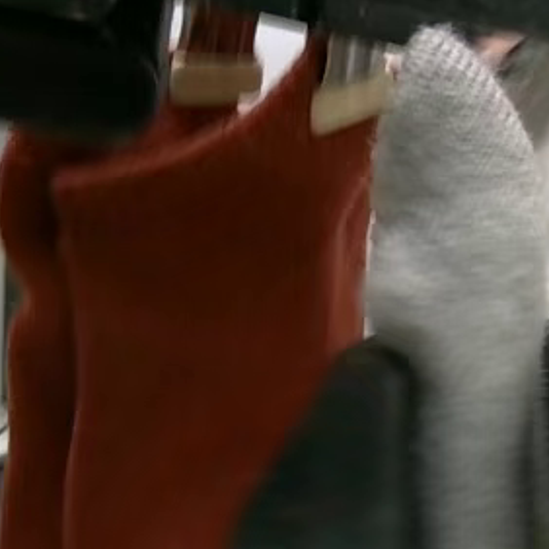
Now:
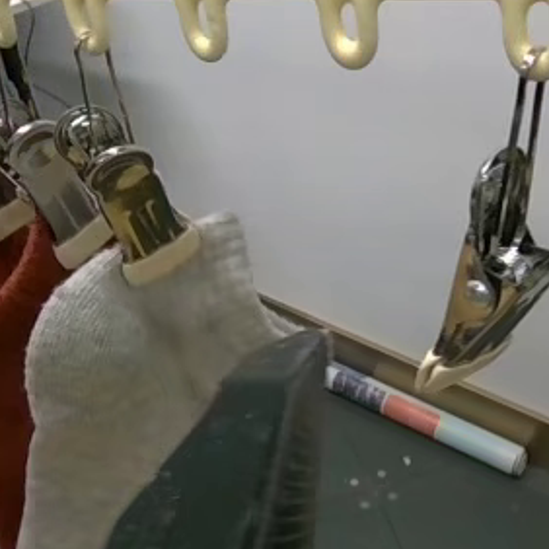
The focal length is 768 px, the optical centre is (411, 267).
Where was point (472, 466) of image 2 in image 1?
out of view
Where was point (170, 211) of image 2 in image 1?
moved
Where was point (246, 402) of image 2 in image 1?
on the gripper
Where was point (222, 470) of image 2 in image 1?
on the gripper
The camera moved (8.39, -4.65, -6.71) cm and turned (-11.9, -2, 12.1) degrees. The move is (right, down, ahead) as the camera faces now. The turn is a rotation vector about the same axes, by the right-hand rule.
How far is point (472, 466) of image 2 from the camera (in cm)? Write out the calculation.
Same point in image 1: out of view, so can't triangulate
Depth ≈ 113.4 cm
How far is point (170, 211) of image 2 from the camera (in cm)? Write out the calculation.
Same point in image 1: it moved, so can't triangulate
Depth ≈ 18.7 cm
